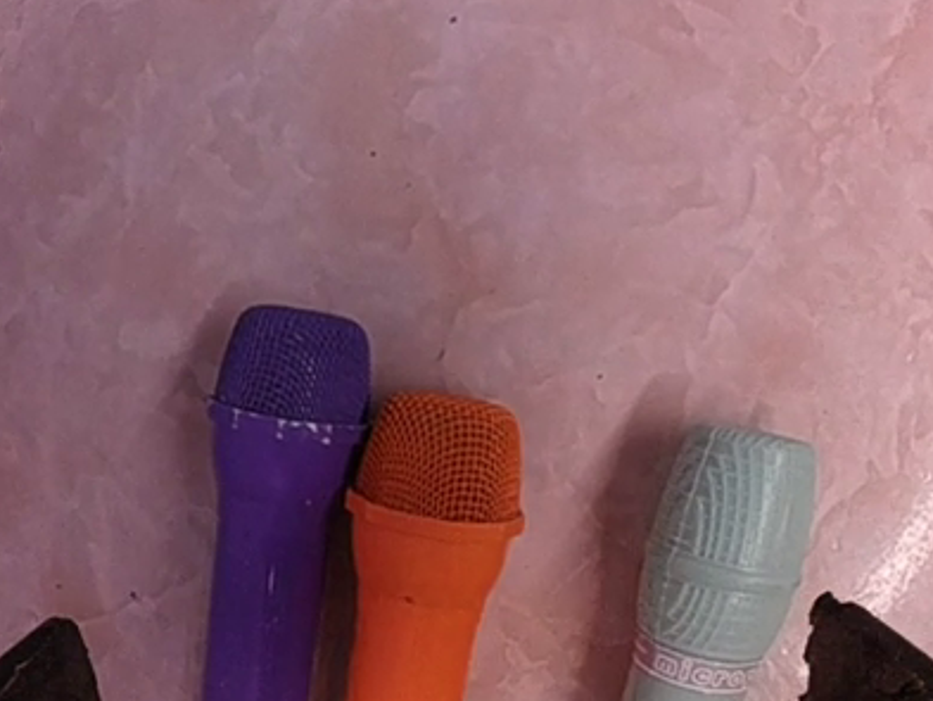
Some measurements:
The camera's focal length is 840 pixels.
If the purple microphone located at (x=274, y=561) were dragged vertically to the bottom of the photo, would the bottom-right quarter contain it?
No.
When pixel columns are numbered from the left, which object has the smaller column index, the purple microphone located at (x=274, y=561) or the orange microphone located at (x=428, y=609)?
The purple microphone.
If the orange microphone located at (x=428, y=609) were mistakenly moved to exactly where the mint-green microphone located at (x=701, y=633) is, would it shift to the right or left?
Right.
